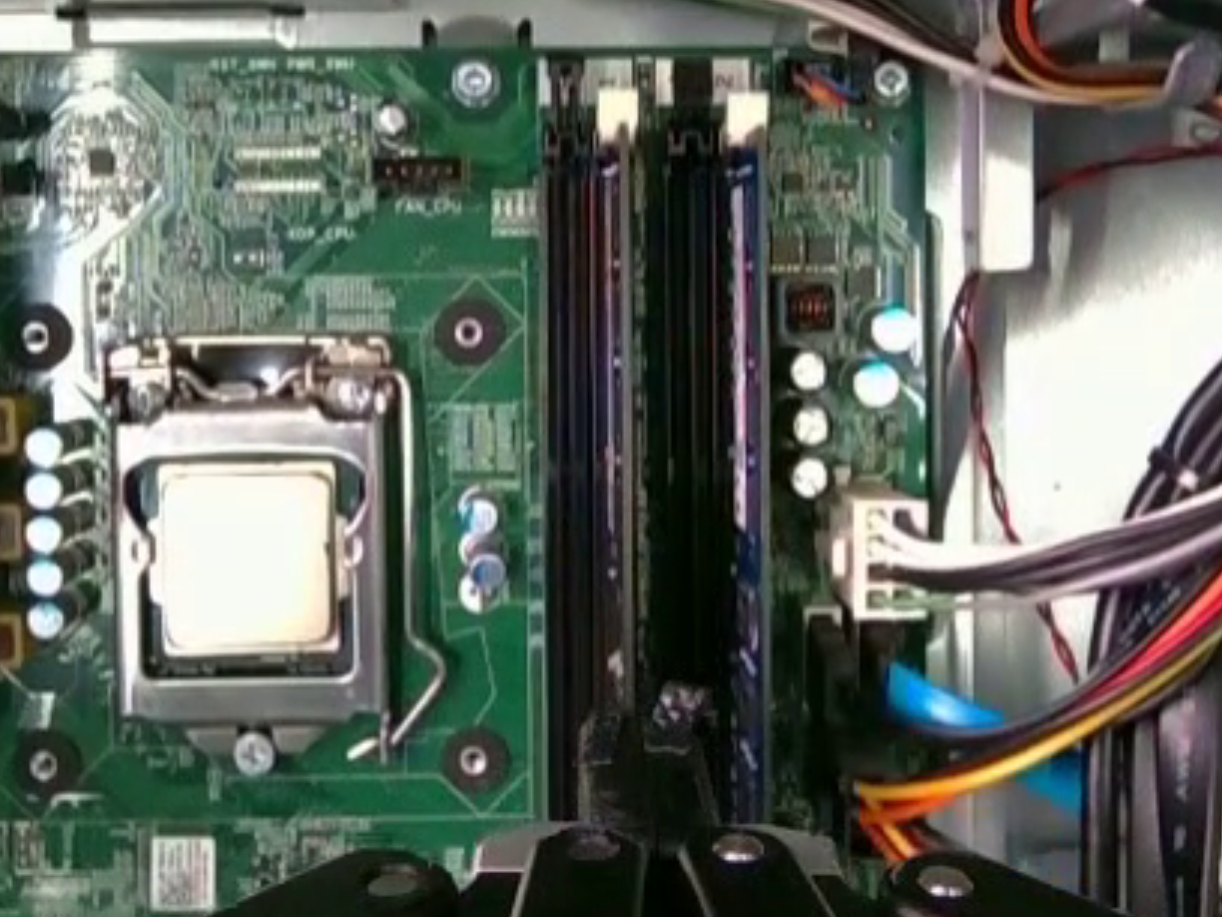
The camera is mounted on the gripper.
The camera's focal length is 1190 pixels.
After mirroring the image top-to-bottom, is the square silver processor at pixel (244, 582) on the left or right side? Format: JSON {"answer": "left"}
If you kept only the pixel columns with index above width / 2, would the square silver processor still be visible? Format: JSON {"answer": "no"}
